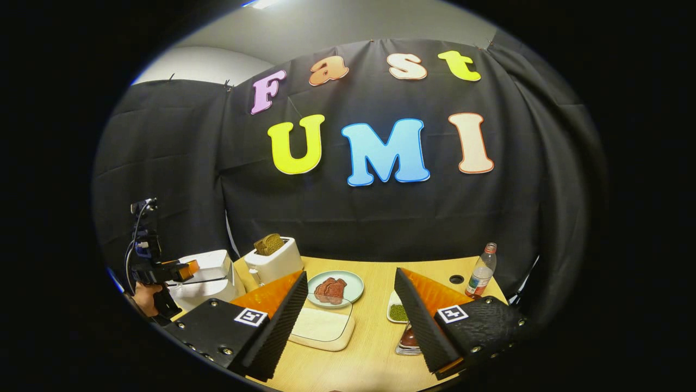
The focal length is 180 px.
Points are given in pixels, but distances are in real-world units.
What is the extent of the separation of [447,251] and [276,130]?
101.6 centimetres

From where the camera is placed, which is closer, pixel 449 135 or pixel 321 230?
pixel 449 135

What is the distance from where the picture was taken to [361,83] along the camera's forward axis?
621mm

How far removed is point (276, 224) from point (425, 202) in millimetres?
718

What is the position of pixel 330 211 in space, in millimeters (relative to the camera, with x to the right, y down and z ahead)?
(-81, 60, 754)

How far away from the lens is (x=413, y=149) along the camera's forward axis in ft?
2.048

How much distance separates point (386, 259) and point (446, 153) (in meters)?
0.561

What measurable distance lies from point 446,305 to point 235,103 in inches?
52.84

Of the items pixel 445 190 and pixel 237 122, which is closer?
pixel 445 190

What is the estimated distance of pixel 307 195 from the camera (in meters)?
0.770

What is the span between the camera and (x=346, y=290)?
48.8cm

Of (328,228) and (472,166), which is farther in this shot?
(328,228)

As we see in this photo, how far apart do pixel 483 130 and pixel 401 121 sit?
1.199ft

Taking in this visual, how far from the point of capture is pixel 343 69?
625mm

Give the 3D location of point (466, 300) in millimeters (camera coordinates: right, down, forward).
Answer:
(72, 70, 72)

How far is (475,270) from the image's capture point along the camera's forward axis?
0.312m

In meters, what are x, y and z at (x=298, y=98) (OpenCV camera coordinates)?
(-0.251, -0.557, 0.703)

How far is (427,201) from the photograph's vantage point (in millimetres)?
637

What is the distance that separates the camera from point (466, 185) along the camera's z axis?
58.1cm

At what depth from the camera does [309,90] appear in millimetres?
682

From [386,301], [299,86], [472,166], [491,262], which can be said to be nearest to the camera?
[491,262]

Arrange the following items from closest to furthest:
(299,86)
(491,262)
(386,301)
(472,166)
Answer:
(491,262), (386,301), (472,166), (299,86)

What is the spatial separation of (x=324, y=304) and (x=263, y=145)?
0.835 m
